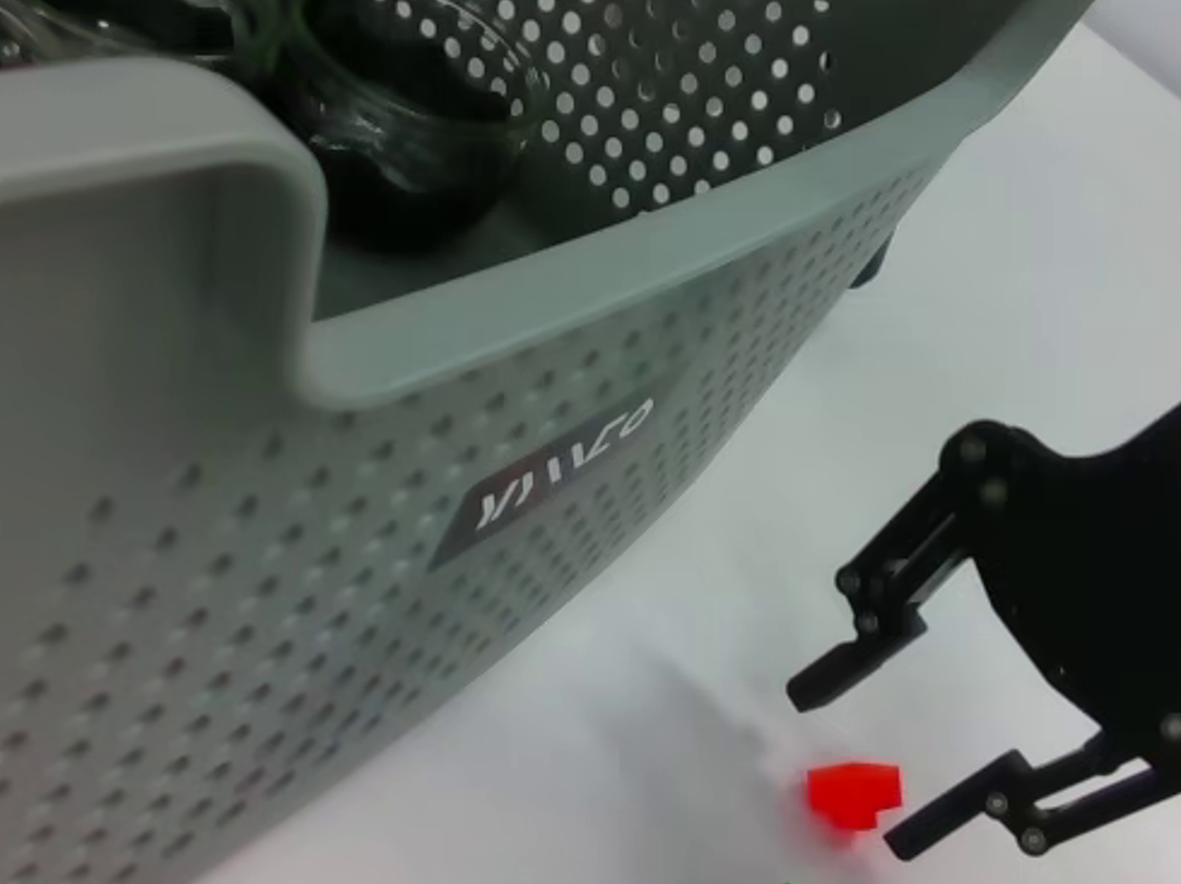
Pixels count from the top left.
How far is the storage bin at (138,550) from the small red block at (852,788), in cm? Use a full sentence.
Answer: A string stretched from the storage bin at (138,550) to the small red block at (852,788) would measure 23.1 cm.
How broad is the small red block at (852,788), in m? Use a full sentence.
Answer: The small red block at (852,788) has a width of 0.015 m.
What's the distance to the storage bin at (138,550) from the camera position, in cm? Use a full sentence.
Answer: From the lens, the storage bin at (138,550) is about 14.7 cm away.
